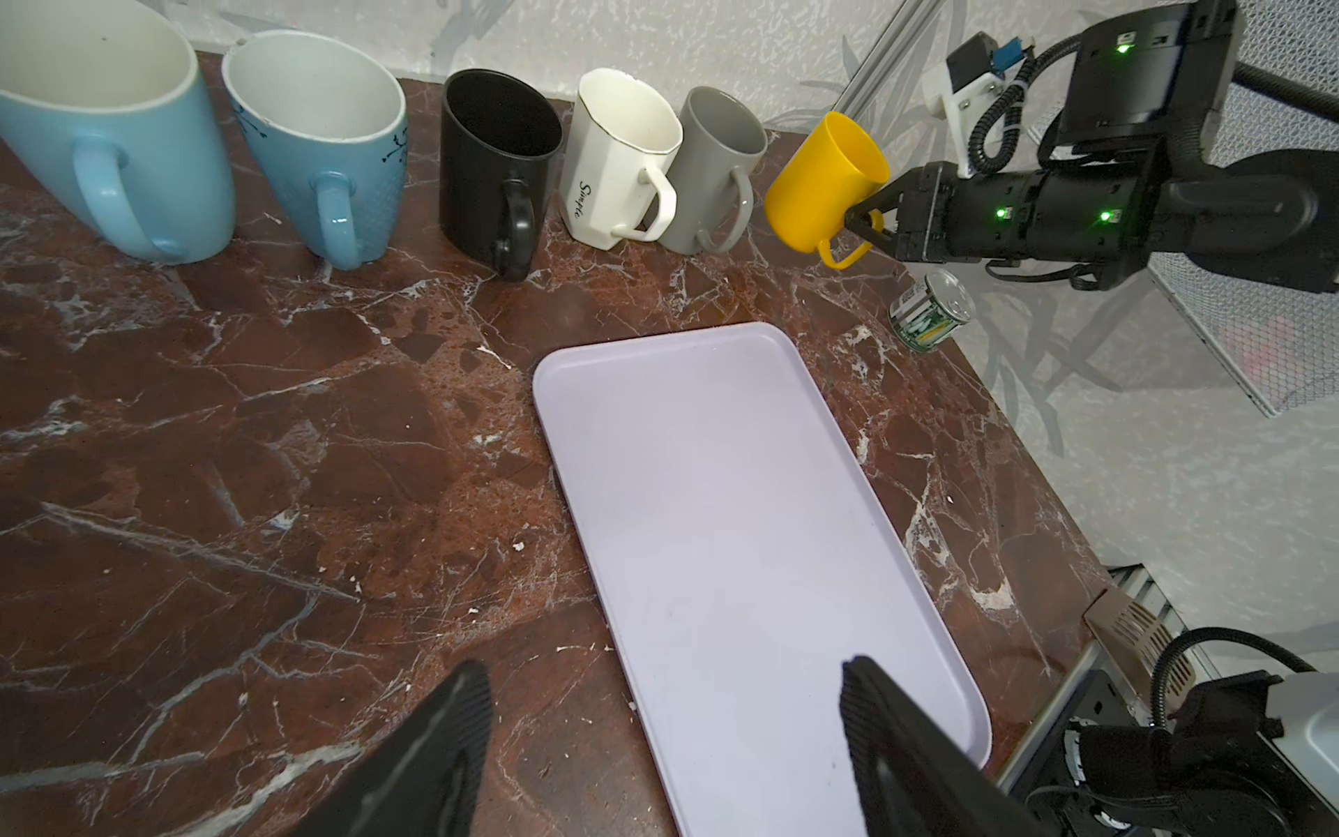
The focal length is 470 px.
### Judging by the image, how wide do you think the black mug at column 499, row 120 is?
About 78 mm.

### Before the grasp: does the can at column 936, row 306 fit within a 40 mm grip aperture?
No.

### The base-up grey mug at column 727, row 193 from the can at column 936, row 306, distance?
About 291 mm.

